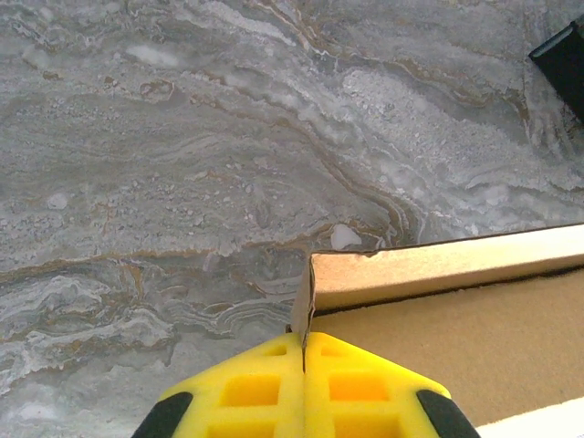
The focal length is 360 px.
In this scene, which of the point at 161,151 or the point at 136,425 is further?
the point at 161,151

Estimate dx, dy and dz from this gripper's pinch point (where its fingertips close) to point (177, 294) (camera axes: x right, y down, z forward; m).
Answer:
(-0.073, 0.010, 0.123)

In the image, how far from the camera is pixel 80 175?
0.218 metres

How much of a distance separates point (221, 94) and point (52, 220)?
132 mm

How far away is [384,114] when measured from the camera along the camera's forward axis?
273 millimetres

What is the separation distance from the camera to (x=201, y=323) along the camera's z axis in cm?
21.6

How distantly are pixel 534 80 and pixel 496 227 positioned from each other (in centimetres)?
14.5

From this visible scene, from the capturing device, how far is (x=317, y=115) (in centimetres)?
26.0

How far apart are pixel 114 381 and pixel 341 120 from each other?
0.222m

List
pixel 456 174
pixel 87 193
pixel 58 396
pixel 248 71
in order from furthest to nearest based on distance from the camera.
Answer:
pixel 456 174
pixel 248 71
pixel 87 193
pixel 58 396

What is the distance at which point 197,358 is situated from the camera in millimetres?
211

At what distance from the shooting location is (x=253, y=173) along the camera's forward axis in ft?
0.791

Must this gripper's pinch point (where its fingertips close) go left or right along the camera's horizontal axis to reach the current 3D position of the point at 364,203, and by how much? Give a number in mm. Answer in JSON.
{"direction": "right", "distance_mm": 47}

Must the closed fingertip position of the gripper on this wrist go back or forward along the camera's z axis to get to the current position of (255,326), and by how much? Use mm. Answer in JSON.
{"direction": "forward", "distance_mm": 129}

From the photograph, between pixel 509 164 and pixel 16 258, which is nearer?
pixel 16 258

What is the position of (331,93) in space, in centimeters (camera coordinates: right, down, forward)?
(2.6, -9.4, 26.6)

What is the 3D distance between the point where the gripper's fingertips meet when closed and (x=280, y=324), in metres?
0.136

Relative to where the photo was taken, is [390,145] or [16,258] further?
[390,145]

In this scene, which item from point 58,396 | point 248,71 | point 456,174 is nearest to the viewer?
point 58,396

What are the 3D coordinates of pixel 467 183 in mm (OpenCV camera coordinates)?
(133, -28, 276)

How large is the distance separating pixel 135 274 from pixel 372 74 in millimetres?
223

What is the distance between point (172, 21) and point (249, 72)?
64mm

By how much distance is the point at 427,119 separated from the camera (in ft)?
0.918

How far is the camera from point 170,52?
0.807ft

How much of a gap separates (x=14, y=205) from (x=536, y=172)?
1.226ft

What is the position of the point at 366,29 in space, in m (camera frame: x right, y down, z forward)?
(0.056, -0.152, 0.285)

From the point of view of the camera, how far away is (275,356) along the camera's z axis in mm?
78
